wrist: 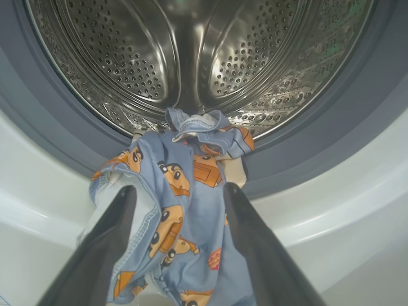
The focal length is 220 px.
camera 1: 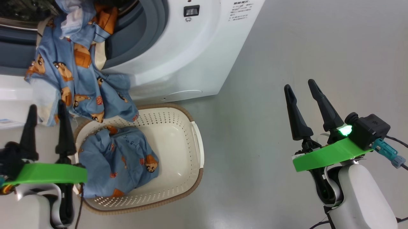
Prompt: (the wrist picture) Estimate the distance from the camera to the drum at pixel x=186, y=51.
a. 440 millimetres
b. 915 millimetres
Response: a

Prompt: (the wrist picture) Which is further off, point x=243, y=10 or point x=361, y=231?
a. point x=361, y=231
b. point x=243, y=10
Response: b

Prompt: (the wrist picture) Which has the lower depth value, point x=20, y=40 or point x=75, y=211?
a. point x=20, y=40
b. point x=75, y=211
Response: a

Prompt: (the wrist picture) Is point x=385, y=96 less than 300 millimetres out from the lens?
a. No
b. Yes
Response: b

